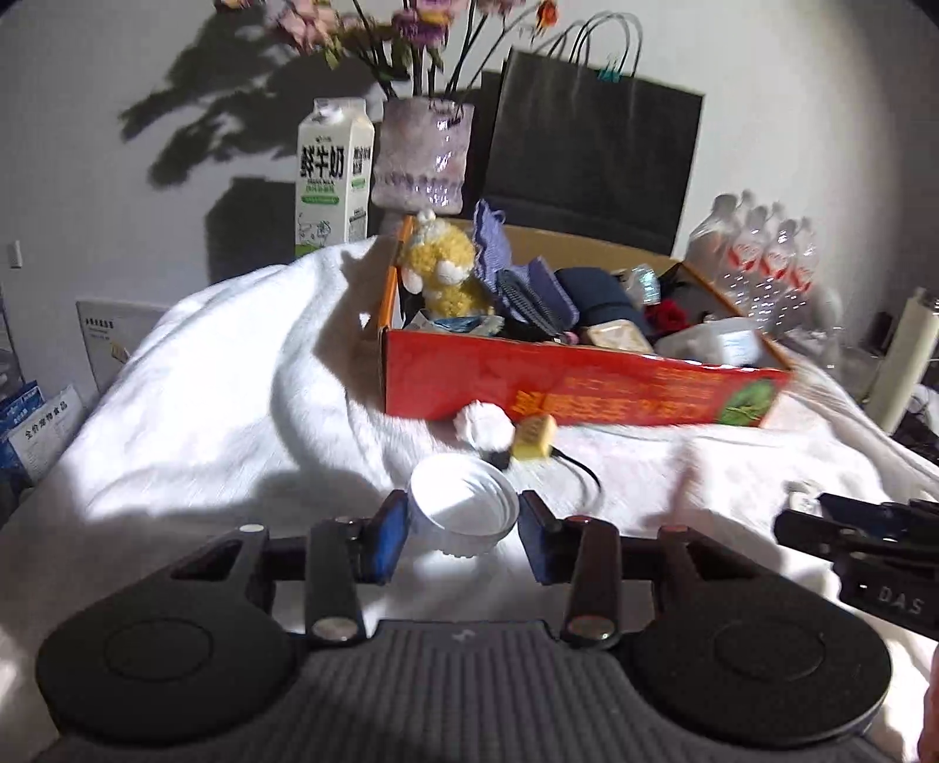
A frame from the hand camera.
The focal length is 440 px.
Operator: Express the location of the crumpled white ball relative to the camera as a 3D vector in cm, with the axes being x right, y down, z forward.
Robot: 1.2, 1.9, 26.8
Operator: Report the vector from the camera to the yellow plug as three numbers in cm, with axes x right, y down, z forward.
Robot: 4.3, 2.6, 27.1
